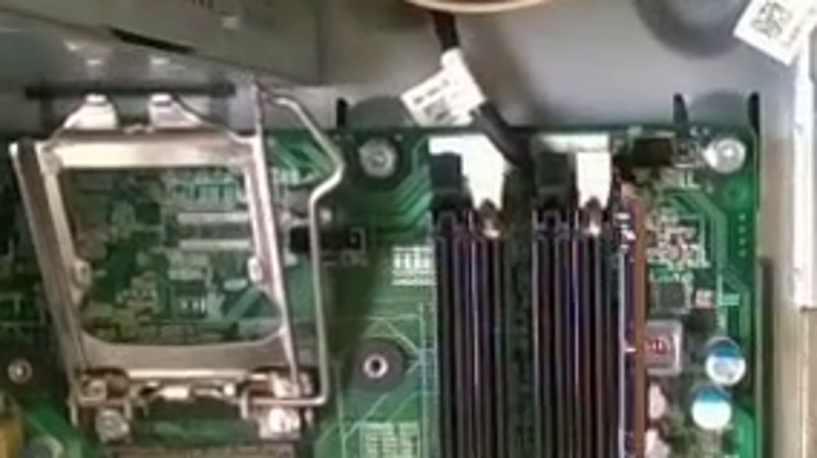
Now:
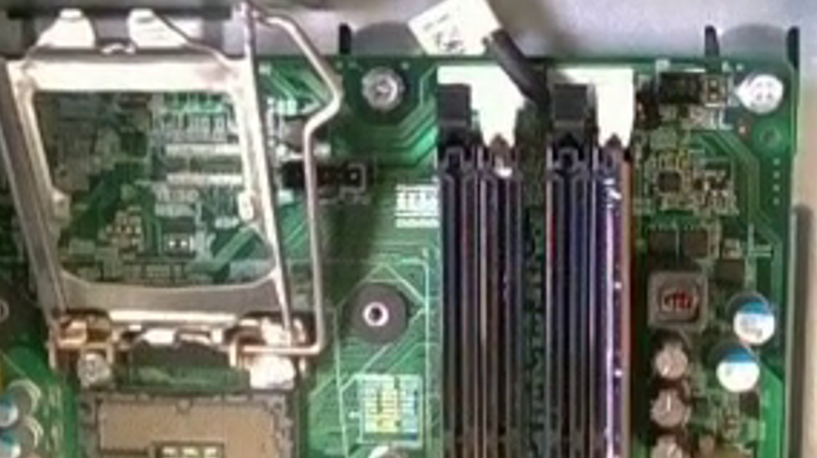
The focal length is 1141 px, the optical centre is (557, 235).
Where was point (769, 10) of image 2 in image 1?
[732, 77]
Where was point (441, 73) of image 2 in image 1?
[432, 143]
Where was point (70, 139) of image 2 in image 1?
[88, 210]
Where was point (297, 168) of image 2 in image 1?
[302, 233]
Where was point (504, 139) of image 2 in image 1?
[493, 203]
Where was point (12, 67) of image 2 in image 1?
[40, 147]
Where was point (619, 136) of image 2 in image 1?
[598, 198]
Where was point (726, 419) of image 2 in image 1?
[702, 455]
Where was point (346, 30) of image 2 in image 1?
[343, 104]
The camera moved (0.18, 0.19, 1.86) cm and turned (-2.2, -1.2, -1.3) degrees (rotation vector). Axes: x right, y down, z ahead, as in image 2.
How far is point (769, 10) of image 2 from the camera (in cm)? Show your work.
In image 1: (732, 77)
Lens distortion: small
Corrected for the turn = (732, 77) rotated by (2.2, 1.2, 1.3) degrees = (762, 36)
Parallax in y = 36 - 10 = 26 px
Pixels from centre = 36 - 235 = -199 px
Depth = (focal length * move down - pixels from centre * move ahead) / parallax = (1141 * 0.19 - (-199) * 1.86) / 26 = (216.79 - (-370.14)) / 26 = 586.93 / 26 = 22.6 cm
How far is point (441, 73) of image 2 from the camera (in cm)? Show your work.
In image 1: (432, 143)
Lens distortion: small
Corrected for the turn = (432, 143) rotated by (2.2, 1.2, 1.3) degrees = (458, 96)
Parallax in y = 96 - 73 = 23 px
Pixels from centre = 96 - 235 = -139 px
Depth = (focal length * move down - pixels from centre * move ahead) / parallax = (1141 * 0.19 - (-139) * 1.86) / 23 = (216.79 - (-258.54)) / 23 = 475.33 / 23 = 20.7 cm
